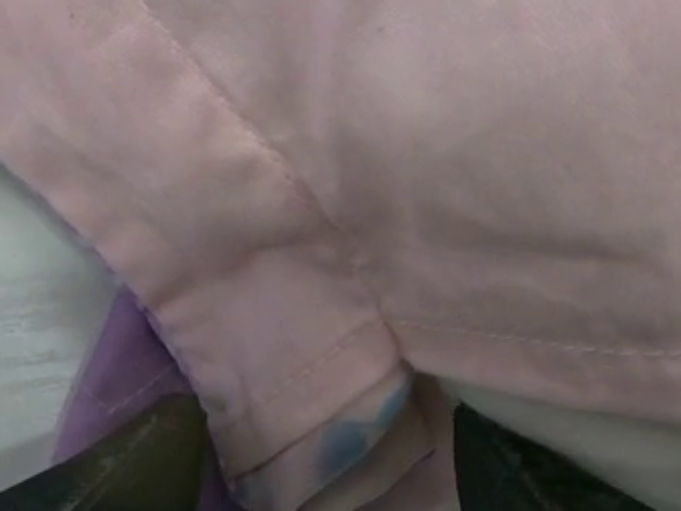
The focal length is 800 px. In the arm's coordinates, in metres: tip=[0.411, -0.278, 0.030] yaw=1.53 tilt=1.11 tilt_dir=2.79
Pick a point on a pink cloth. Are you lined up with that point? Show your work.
Pink cloth: at (598, 122)
Going straight down, the gripper lands at: (323, 414)
Gap right in the picture ≈ -0.015 m (measured parallel to the ground, though from here the point appears right of the landing spot)
Gap up in the picture ≈ 0.025 m
Picture right, in the arm's axes = (cos(yaw), sin(yaw)) = (cos(1.53), sin(1.53)) = (0.041, 0.999)
Picture up, in the arm's axes = (-sin(yaw), cos(yaw)) = (-0.999, 0.041)
Move = gap right * picture right + gap up * picture up = -0.015 * (0.041, 0.999) + 0.025 * (-0.999, 0.041) = (-0.026, -0.014) m
Goal = tip + move = (0.411, -0.278) + (-0.026, -0.014) = (0.385, -0.292) m
Length of the move = sqrt((-0.026)^2 + (-0.014)^2) = 0.030 m
Lined up (within 0.02 m)? 0.030 >= 0.02, so no
